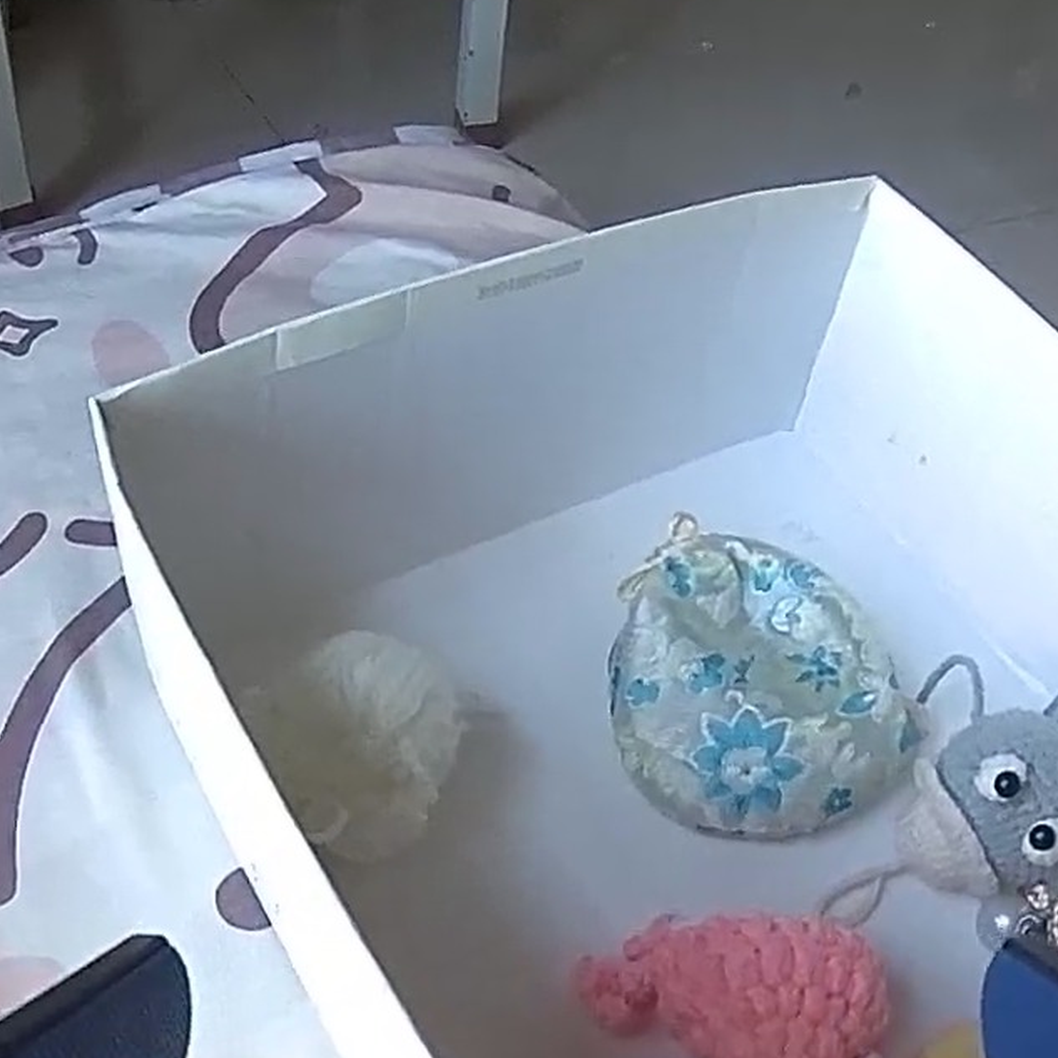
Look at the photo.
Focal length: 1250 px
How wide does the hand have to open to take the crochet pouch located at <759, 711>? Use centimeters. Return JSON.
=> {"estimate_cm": 9.5}
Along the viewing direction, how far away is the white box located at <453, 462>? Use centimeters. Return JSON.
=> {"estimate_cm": 37.9}
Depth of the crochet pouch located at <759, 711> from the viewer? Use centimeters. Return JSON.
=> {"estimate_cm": 36.1}
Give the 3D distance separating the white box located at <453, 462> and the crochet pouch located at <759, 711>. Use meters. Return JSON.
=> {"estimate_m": 0.120}
